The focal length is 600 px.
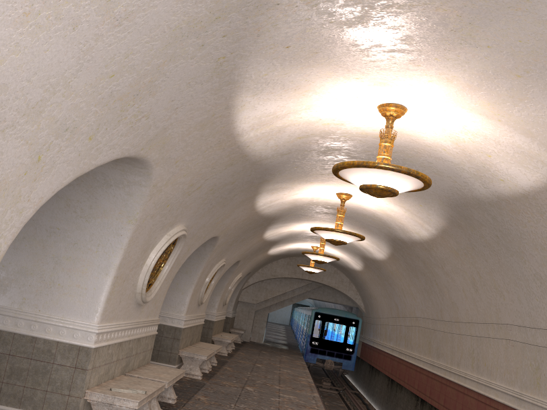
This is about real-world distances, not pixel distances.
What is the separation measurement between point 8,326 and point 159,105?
3532mm

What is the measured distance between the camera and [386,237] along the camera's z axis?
44.3 ft

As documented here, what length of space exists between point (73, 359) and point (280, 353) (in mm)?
17246

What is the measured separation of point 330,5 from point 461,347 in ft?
30.1

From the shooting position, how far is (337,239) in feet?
34.9

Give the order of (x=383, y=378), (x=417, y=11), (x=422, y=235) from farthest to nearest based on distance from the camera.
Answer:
(x=383, y=378) > (x=422, y=235) > (x=417, y=11)

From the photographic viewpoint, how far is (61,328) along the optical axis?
6.54 m

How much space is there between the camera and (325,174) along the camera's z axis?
9499 millimetres

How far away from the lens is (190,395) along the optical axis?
10.3m

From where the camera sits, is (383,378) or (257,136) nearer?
(257,136)

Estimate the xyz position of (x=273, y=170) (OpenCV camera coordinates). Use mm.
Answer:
(-5, -496, 8650)

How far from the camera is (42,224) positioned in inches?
258

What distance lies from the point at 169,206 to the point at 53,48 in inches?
160

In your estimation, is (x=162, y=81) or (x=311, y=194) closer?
(x=162, y=81)

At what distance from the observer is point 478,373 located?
10.5 metres

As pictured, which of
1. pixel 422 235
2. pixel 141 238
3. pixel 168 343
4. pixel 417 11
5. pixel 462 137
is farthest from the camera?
pixel 168 343

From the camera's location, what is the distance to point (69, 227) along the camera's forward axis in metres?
6.52

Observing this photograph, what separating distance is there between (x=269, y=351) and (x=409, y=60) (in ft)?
63.3

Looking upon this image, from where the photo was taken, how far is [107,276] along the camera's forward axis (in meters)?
6.59

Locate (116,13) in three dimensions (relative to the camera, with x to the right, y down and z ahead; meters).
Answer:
(-0.85, -1.03, 3.24)

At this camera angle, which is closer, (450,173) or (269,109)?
(269,109)

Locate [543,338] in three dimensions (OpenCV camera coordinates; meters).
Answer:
(3.59, 1.77, 7.94)

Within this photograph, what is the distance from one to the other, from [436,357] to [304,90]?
9505mm
